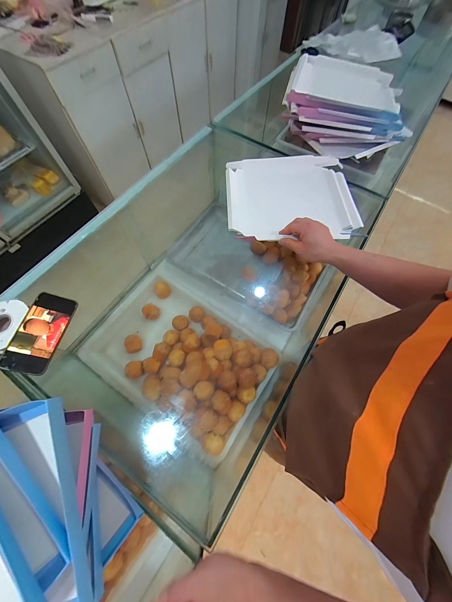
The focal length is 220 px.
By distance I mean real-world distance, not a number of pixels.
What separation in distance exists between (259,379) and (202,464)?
11.98 inches

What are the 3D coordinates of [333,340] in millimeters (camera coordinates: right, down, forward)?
(185, 69, 379)

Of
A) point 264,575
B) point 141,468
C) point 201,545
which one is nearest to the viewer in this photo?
point 264,575

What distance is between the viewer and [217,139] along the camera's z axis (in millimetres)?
773

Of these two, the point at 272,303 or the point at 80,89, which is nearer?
the point at 272,303

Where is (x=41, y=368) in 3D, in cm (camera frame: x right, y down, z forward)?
(-36.1, 13.1, 43.0)

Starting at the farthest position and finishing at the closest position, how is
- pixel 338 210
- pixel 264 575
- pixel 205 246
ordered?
1. pixel 205 246
2. pixel 338 210
3. pixel 264 575

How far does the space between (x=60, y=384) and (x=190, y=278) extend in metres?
0.529

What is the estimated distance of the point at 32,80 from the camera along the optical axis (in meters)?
1.132

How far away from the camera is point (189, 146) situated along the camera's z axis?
735 millimetres

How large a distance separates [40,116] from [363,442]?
2072 mm

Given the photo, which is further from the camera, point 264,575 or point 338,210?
point 338,210

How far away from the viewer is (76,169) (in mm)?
1603

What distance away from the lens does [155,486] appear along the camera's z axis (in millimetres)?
590

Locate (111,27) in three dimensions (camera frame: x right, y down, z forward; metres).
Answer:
(-0.629, -1.502, 1.211)

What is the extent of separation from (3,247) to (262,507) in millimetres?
2075

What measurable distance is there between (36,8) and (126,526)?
232.7cm

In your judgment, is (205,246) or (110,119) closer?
(205,246)

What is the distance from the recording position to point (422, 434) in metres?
0.175

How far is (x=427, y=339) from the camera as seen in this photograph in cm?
21.5

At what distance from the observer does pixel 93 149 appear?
1.462 metres

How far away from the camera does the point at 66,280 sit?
139.1 cm

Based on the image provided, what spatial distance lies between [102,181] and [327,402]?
200.5 cm
